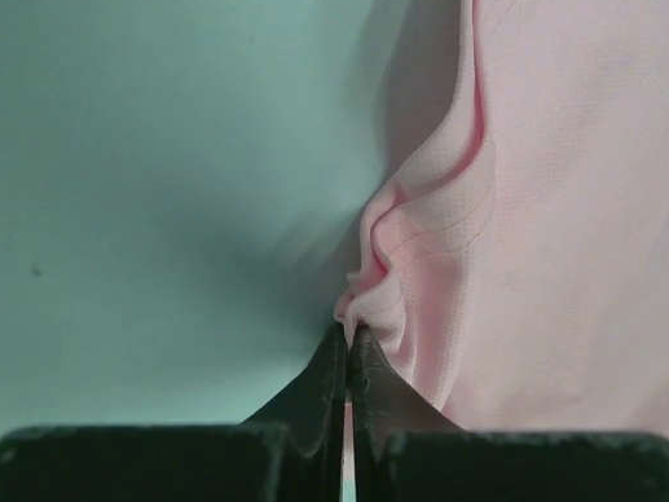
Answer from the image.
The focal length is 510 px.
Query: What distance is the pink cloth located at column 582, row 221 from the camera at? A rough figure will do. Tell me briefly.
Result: Close to 7 in.
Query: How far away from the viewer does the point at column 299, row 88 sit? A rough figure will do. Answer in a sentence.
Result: It's 5 in away.
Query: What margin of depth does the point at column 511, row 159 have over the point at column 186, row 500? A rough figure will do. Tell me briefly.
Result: Looks like 5 in.
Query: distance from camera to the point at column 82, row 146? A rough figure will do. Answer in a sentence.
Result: I'd estimate 4 in.
